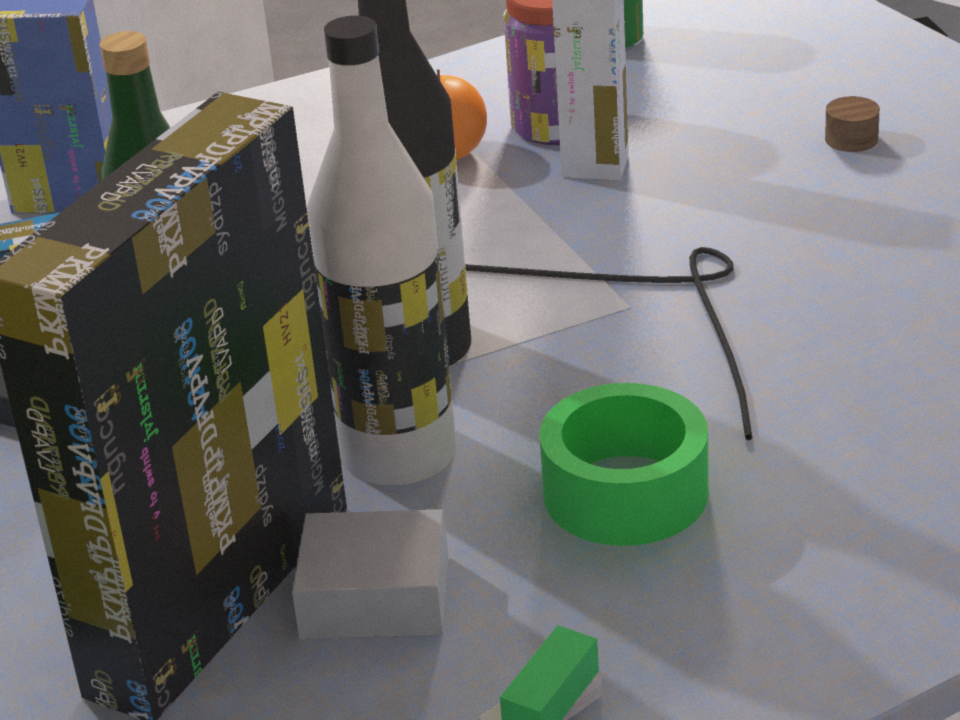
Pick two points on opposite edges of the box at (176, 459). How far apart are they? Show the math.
Physical span ~ 29.8 cm
Opposite edges: (136, 155), (204, 667)
Apparent span = sqrt((204 - 136)**2 + (667 - 155)**2) = 516 px
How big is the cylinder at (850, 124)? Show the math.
Physical span ~ 4.1 cm
Opposite edges: (825, 124), (878, 124)
Apparent span = 878 - 825 = 53 px
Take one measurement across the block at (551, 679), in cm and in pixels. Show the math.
Physical span ~ 3.4 cm
Opposite edges: (528, 661), (576, 700)
Apparent span = sqrt((576 - 528)**2 + (700 - 661)**2) = 62 px
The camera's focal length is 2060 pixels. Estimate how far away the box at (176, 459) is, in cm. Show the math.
Depth = focal length * physical span / apparent span = 2060 * 29.8 / 516 = 119.0 cm
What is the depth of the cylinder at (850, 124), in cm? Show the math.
Depth = focal length * physical span / apparent span = 2060 * 4.1 / 53 = 159.4 cm
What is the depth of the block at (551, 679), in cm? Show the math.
Depth = focal length * physical span / apparent span = 2060 * 3.4 / 62 = 113.0 cm
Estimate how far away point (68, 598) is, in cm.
112.2
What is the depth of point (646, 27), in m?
1.836
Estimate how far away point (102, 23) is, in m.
3.220
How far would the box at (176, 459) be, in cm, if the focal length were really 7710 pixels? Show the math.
Depth = focal length * physical span / apparent span = 7710 * 29.8 / 516 = 445.3 cm
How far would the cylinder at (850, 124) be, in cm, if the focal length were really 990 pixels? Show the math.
Depth = focal length * physical span / apparent span = 990 * 4.1 / 53 = 76.6 cm
